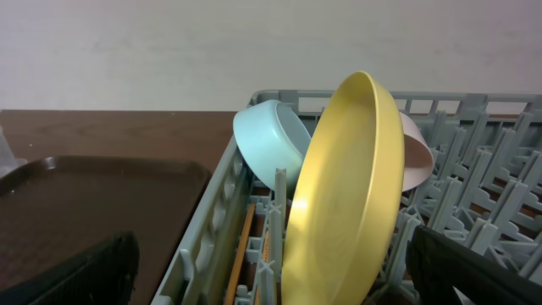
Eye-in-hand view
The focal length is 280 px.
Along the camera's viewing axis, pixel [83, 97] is 63.0 centimeters out.
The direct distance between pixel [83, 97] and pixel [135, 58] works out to 17.7 centimeters.
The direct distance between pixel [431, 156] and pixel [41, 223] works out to 45.1 centimeters.
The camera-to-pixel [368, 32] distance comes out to 51.0 centimeters.
